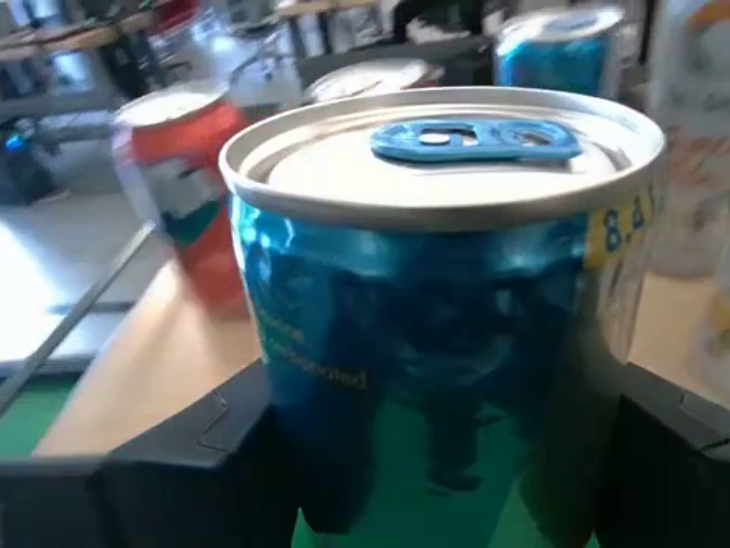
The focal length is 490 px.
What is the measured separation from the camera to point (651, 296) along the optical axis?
260mm

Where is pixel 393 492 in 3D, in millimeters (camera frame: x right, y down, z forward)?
(4, 30, 68)

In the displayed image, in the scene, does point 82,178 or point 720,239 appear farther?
point 82,178

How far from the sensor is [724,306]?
191 mm

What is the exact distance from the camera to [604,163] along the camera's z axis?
66 mm

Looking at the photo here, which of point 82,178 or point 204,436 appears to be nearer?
point 204,436

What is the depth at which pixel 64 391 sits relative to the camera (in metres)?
0.509

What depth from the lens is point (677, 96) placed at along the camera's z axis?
0.694ft

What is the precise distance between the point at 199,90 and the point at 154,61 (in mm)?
3709

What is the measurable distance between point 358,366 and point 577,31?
206 millimetres

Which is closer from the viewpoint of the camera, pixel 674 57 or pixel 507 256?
pixel 507 256

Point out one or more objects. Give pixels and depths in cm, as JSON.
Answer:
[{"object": "blue can", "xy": [437, 305], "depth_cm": 5.4}]

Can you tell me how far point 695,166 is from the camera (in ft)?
0.735

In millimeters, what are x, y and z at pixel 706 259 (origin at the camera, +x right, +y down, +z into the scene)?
(185, -8, 251)

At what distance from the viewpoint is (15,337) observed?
2141 mm

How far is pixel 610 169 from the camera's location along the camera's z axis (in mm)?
64

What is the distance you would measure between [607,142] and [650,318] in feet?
0.708

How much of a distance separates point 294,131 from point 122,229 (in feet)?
10.033
